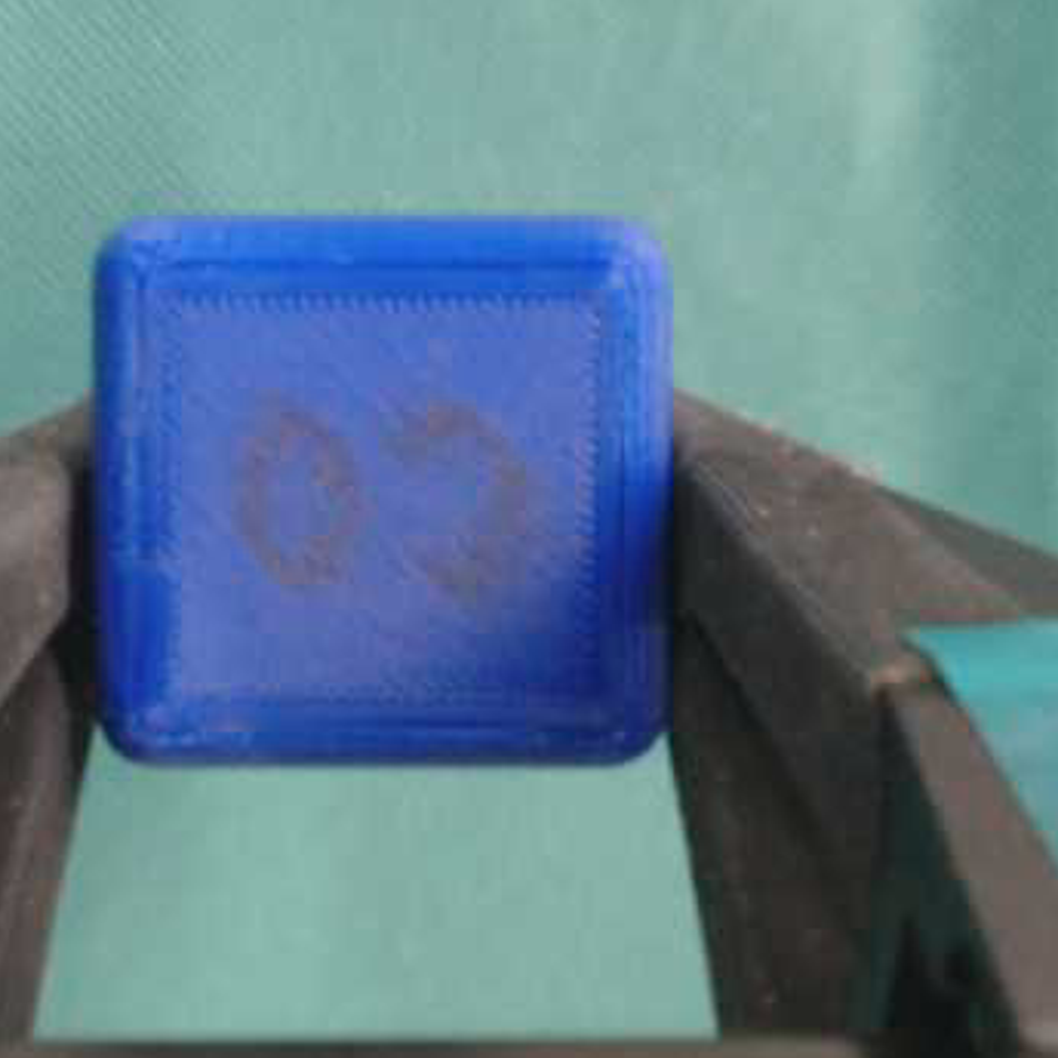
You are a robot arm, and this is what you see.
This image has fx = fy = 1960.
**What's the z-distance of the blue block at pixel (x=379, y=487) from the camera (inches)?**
5.2 inches

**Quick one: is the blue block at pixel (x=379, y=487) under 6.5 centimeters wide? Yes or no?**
yes

